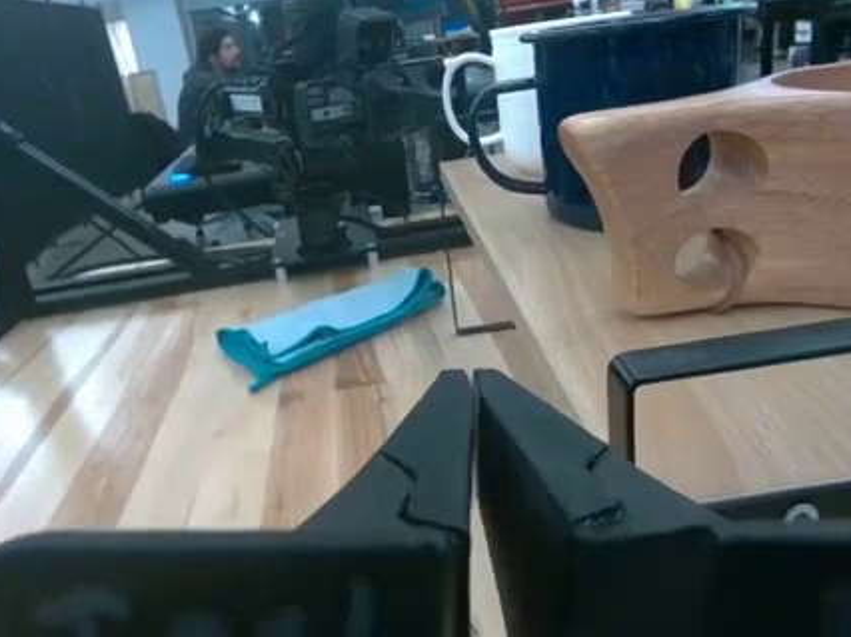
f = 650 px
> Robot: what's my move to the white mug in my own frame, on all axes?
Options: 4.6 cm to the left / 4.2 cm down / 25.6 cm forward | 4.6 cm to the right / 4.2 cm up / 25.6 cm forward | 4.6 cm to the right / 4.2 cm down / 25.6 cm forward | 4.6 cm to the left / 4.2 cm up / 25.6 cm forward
4.6 cm to the right / 4.2 cm up / 25.6 cm forward
